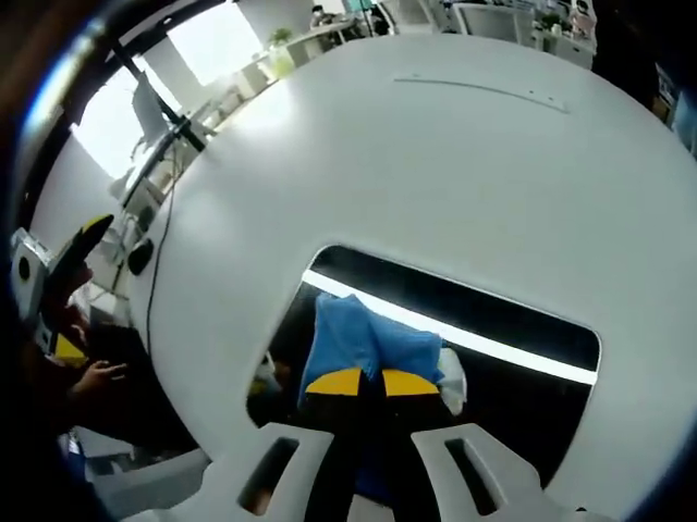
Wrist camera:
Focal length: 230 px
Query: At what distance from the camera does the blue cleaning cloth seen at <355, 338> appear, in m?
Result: 0.114 meters
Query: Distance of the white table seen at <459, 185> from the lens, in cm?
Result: 17.6 centimeters
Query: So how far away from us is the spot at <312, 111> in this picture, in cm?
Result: 31.9 centimeters
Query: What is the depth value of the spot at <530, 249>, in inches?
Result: 5.4 inches
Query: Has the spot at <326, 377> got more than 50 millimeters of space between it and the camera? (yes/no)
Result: yes
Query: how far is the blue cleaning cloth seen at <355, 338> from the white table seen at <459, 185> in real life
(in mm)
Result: 151 millimeters
